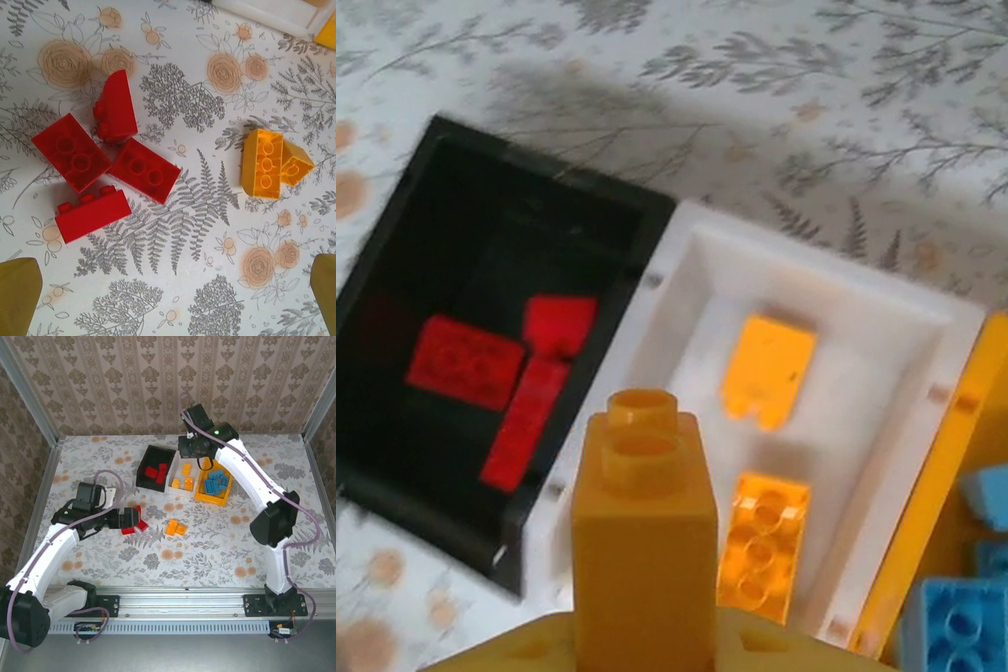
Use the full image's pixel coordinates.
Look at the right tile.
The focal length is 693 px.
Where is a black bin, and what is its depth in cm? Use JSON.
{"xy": [460, 249], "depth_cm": 34.9}
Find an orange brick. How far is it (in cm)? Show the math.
Location: (644, 612)
Edges: (573, 598), (715, 598)
Span in pixels = 715 - 573 = 142 px
Actual span ≈ 1.5 cm
Distance from the camera = focal length × actual span / span in pixels = 693 × 1.5 / 142 = 7.3 cm
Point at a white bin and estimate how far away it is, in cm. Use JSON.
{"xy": [849, 427], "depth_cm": 31.6}
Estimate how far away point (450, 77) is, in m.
0.401
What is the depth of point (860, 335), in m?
0.298
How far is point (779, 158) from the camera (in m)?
0.352
